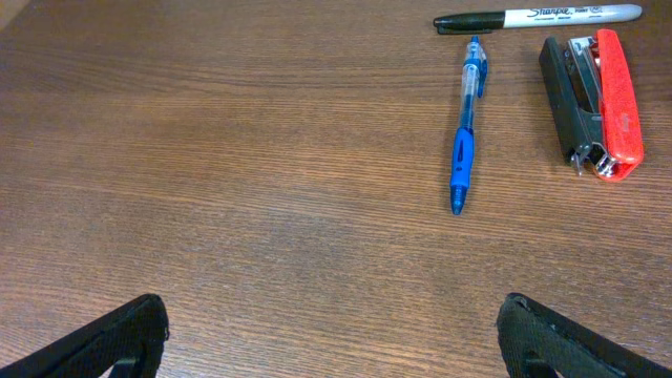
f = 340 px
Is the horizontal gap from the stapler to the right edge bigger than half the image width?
no
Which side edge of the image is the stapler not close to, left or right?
left
